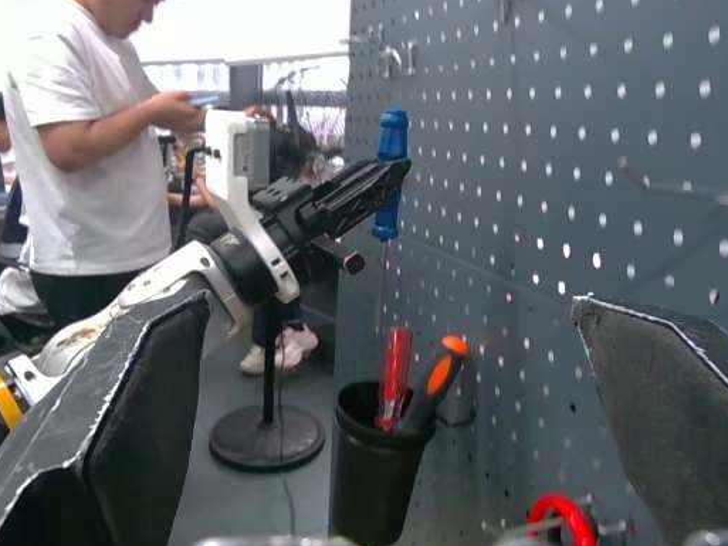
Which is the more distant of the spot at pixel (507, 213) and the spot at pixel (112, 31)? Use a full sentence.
Of the spot at pixel (507, 213) and the spot at pixel (112, 31), the more distant from the viewpoint is the spot at pixel (112, 31).
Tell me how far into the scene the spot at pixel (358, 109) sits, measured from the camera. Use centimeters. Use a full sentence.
The camera is separated from the spot at pixel (358, 109) by 61.9 centimeters.
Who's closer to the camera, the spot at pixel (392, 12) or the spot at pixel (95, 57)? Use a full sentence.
Weighing the spot at pixel (392, 12) against the spot at pixel (95, 57) for camera distance, the nearer is the spot at pixel (392, 12).
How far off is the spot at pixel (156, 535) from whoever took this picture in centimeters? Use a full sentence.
From the viewpoint of this photo, the spot at pixel (156, 535) is 7.4 centimeters away.
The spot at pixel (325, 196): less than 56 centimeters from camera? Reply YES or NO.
YES
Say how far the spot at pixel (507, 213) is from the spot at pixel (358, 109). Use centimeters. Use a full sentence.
Taking depth into account, the spot at pixel (507, 213) and the spot at pixel (358, 109) are 27.9 centimeters apart.
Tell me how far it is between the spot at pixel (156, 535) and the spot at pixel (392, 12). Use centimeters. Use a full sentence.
As the crow flies, the spot at pixel (156, 535) to the spot at pixel (392, 12) is 55.1 centimeters.
